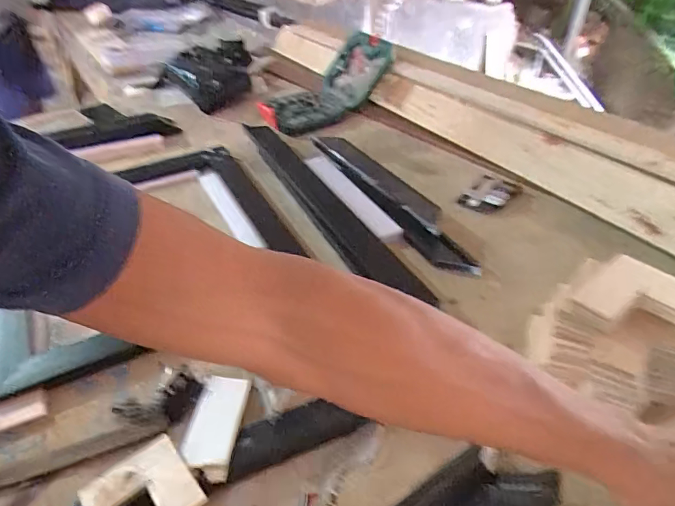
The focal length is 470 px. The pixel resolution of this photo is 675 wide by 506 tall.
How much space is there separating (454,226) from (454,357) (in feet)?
1.650

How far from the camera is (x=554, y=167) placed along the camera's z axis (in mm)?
772

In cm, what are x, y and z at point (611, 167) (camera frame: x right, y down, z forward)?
(38.6, -11.9, 69.3)

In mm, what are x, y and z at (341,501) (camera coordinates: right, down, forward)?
(4, 228, 422)

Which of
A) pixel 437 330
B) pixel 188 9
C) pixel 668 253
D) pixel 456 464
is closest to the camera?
pixel 437 330

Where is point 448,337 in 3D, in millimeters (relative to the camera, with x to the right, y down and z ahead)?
(62, 48, 267)

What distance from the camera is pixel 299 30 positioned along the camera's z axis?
1296 mm

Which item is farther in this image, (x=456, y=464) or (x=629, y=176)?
(x=629, y=176)

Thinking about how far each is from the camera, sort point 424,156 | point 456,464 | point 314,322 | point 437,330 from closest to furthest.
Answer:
point 314,322
point 437,330
point 456,464
point 424,156

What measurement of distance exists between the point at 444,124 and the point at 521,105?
0.146m

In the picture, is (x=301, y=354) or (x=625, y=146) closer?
(x=301, y=354)

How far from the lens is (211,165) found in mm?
906

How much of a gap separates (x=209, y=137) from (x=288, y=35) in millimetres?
508

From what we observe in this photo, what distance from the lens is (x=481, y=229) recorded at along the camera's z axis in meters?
0.746

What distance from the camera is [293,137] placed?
994mm

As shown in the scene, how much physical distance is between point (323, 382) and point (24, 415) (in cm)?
42.9

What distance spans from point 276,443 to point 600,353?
0.321 metres

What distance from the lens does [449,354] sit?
0.262 metres

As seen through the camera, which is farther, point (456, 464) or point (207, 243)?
point (456, 464)

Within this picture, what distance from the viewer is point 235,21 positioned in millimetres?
1776

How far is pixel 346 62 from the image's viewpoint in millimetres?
1115

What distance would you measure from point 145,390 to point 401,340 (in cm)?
38.1

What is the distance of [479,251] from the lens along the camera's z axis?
27.21 inches
